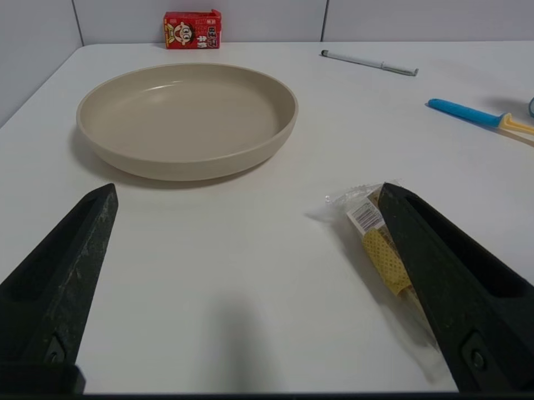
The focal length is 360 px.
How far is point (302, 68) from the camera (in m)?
0.498
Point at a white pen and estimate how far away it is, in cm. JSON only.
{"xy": [377, 64], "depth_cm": 49.8}
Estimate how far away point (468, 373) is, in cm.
7.8
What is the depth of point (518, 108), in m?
0.400
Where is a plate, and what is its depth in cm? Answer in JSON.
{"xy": [182, 121], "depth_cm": 38.0}
